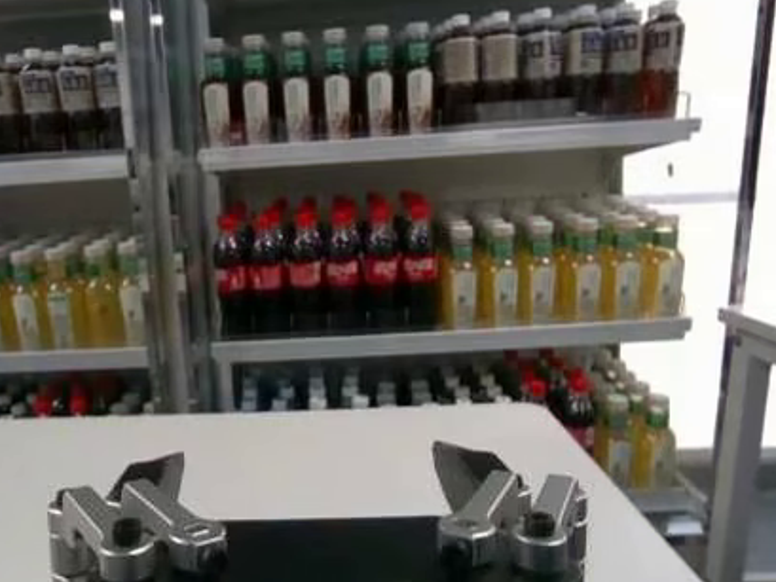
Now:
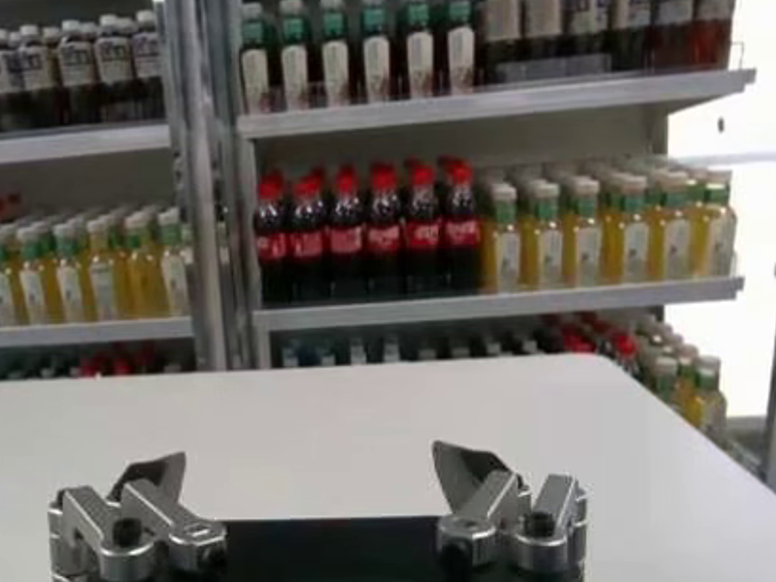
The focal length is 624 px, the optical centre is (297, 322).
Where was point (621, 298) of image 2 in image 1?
[574, 336]
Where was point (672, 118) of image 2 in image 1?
[626, 161]
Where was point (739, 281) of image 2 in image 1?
[686, 322]
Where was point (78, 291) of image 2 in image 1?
[34, 318]
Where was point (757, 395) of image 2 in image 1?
[705, 433]
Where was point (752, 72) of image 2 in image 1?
[697, 121]
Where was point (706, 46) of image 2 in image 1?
[655, 95]
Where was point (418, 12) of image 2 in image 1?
[377, 52]
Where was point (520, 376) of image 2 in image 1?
[459, 426]
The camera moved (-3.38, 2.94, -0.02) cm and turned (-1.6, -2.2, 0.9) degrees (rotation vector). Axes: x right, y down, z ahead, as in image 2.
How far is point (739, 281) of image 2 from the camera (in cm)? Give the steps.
Match in image 1: (686, 322)
Lens distortion: small
With the camera's turn undone = (686, 322) rotated by (1.6, 2.2, -0.9) degrees = (720, 298)
Disparity in x = 720 - 739 = -19 px
Pixels from centre = 720 - 297 = 423 px
Depth = (focal length × move right - pixels from centre × move ahead) / disparity = (624 × (-3.38) - 423 × (-0.02)) / (-19) = (-2109.12 - (-8.46)) / (-19) = -2100.66 / (-19) = 110.6 cm
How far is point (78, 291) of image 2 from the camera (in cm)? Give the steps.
Match in image 1: (34, 318)
Lens distortion: small
With the camera's turn undone = (34, 318) rotated by (1.6, 2.2, -0.9) degrees = (61, 305)
Disparity in x = 61 - 78 = -17 px
Pixels from centre = 61 - 297 = -236 px
Depth = (focal length × move right - pixels from centre × move ahead) / disparity = (624 × (-3.38) - (-236) × (-0.02)) / (-17) = (-2109.12 - 4.72) / (-17) = -2113.84 / (-17) = 124.3 cm
